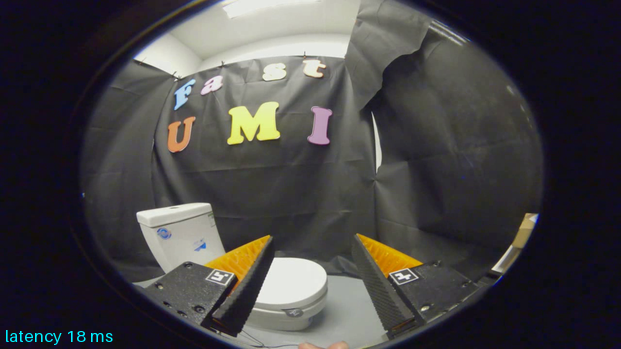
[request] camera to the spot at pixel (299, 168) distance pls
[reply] 1067 mm.
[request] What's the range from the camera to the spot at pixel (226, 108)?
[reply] 929 mm.
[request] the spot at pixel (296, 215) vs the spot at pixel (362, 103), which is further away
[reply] The spot at pixel (296, 215).
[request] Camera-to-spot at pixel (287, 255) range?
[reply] 1112 mm.
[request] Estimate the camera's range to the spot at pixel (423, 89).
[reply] 360 mm.
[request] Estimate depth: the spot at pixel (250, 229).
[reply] 1067 mm.
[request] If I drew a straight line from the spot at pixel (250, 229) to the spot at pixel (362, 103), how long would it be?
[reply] 1289 mm.
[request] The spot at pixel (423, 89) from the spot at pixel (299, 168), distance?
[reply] 909 mm.
